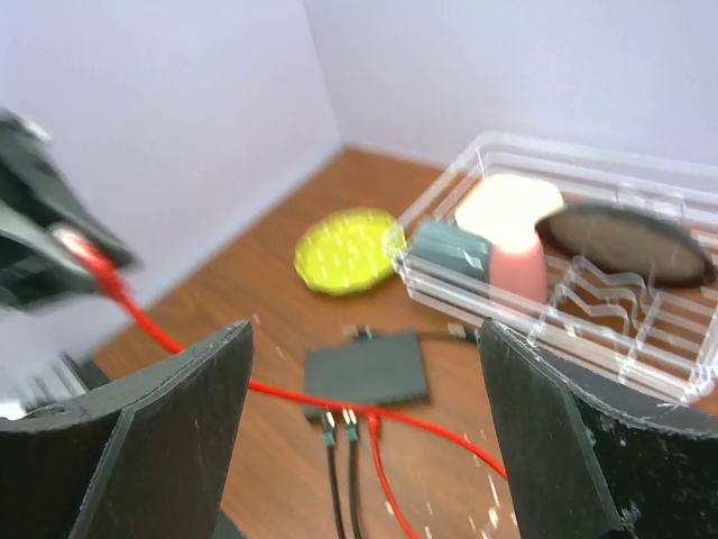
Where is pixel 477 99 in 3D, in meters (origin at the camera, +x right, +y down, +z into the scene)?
(0.188, -0.304, 0.756)

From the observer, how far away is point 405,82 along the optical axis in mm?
832

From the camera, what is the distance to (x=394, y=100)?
882 mm

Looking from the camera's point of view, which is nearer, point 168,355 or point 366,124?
point 168,355

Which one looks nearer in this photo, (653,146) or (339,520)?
(339,520)

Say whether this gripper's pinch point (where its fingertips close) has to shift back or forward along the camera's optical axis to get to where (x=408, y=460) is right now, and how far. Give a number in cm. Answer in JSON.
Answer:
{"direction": "forward", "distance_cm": 35.9}

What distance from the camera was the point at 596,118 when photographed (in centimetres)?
64.4

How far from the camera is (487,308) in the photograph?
0.615 metres

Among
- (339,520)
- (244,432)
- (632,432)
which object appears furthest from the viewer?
(244,432)

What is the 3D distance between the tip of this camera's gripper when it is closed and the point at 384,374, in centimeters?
43.4

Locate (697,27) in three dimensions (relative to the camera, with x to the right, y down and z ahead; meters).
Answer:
(0.378, -0.285, 0.501)

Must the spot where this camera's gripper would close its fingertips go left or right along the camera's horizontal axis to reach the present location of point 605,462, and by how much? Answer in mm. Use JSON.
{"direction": "right", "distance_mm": 40}

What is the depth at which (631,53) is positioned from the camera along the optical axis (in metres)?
0.560

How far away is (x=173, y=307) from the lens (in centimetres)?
79.8

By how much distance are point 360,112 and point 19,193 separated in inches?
32.00

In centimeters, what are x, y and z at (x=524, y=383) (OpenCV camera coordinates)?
(3.8, 2.6, 10.7)

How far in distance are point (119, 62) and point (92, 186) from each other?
19.9 centimetres

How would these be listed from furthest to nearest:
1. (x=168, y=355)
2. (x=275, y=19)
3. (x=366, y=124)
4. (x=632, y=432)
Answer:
(x=366, y=124) → (x=275, y=19) → (x=168, y=355) → (x=632, y=432)

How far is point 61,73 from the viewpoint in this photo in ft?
2.059

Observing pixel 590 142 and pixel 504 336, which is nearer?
pixel 504 336

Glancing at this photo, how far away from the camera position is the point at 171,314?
0.783 m

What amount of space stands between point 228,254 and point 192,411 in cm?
80.9

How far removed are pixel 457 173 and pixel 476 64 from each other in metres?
0.217

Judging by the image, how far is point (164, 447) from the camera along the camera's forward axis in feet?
0.285

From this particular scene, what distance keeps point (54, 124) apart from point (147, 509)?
75.1 centimetres

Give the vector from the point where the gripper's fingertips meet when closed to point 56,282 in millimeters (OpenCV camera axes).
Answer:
(-155, -15, 70)
